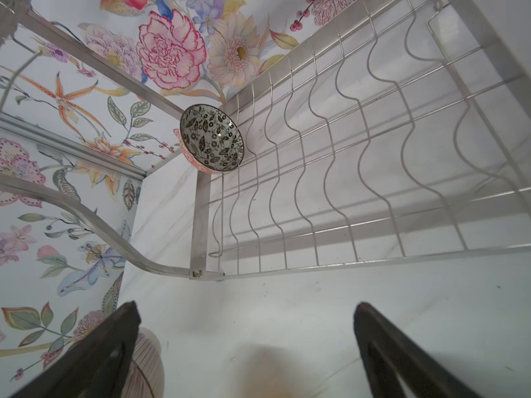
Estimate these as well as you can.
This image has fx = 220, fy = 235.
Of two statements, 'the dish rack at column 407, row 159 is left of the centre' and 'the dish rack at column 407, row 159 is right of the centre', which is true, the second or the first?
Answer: the second
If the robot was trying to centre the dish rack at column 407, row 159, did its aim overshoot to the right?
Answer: no
